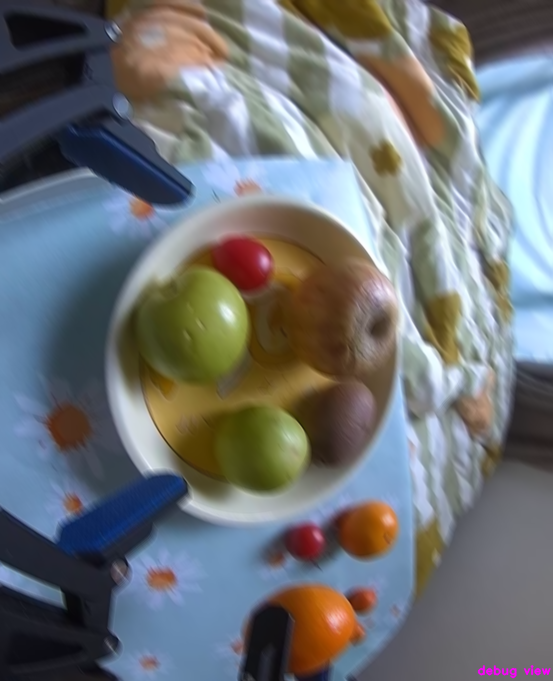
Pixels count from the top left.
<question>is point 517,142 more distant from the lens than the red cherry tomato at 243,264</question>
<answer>yes</answer>
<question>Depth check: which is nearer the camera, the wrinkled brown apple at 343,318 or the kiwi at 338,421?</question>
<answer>the wrinkled brown apple</answer>
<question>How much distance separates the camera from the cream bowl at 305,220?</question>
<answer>187 mm</answer>
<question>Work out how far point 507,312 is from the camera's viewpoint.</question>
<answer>875 mm</answer>
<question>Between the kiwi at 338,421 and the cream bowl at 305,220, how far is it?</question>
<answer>128 mm</answer>
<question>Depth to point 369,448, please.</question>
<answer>219 mm</answer>
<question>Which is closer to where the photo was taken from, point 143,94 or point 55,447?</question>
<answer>point 55,447</answer>
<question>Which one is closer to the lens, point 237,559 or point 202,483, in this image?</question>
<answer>point 202,483</answer>
